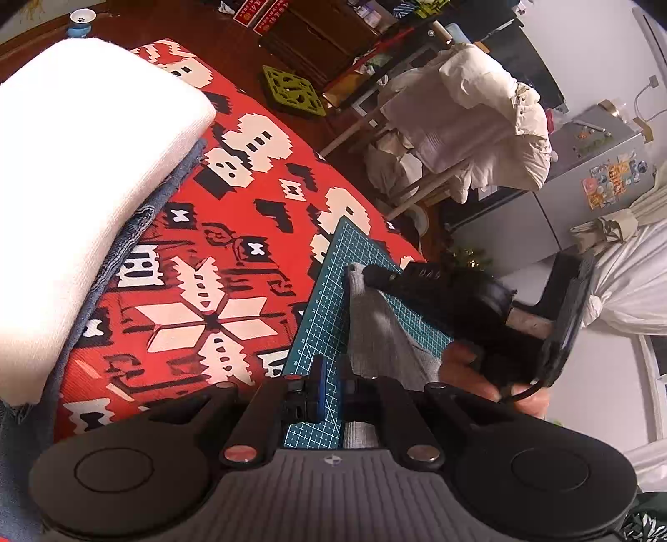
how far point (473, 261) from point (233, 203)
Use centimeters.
162.4 cm
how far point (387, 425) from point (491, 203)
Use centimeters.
180.6 cm
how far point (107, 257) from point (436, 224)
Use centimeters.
180.8 cm
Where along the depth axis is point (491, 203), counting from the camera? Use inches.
61.1 in
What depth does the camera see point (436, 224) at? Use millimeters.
1745 mm
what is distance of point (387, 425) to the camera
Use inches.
2.8 in
